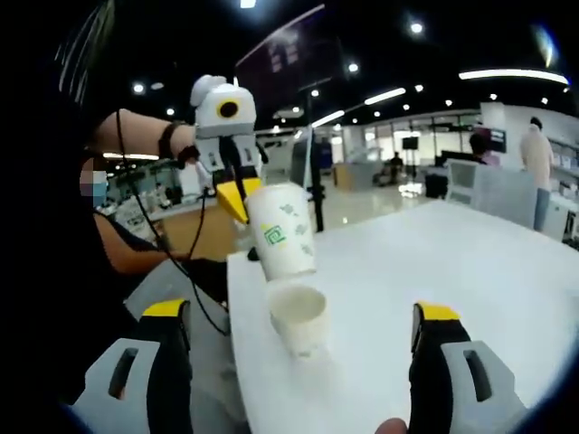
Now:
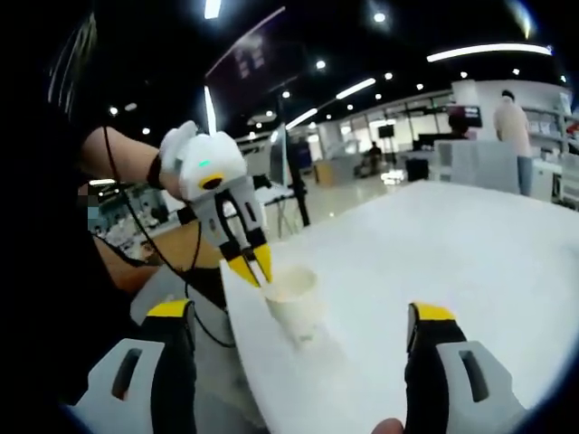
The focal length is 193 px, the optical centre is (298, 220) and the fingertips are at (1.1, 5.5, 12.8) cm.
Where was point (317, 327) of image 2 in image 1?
[317, 347]
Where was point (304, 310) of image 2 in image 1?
[306, 330]
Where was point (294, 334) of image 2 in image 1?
[293, 349]
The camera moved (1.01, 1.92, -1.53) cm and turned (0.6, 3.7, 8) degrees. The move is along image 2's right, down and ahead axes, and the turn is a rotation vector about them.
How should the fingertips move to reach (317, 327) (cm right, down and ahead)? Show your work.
Match in image 1: (317, 347)
Lens distortion: too large to triangulate
Estimated depth ≈ 28.8 cm
Right of the camera ≈ 3.1 cm
Down from the camera ≈ 18.1 cm
From the fingertips = (right, down, depth) - fingertips = (3.1, 18.1, 28.8) - (1.1, 5.5, 12.8) = (2.0, 12.6, 16.0) cm
Is that point where the fingertips would close? no
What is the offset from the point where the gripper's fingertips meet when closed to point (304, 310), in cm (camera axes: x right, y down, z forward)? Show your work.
Match in image 1: (306, 330)
Lens distortion: too large to triangulate
Estimated depth ≈ 21.5 cm
Right of the camera ≈ 0.7 cm
Down from the camera ≈ 10.9 cm
From the fingertips = (right, down, depth) - fingertips = (0.7, 10.9, 21.5) - (1.1, 5.5, 12.8) = (-0.4, 5.4, 8.7) cm
Is that point where the fingertips would close? no
